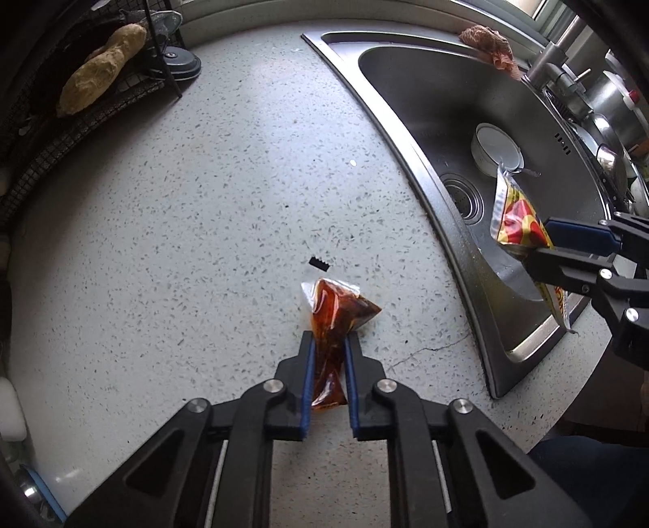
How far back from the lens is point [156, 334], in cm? 11.9 centimeters
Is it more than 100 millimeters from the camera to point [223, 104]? Yes
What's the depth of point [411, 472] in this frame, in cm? 4.0 centimeters
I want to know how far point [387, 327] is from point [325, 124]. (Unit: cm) 14.7 centimeters
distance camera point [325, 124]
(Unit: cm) 16.1 centimeters
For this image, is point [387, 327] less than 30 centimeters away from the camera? Yes
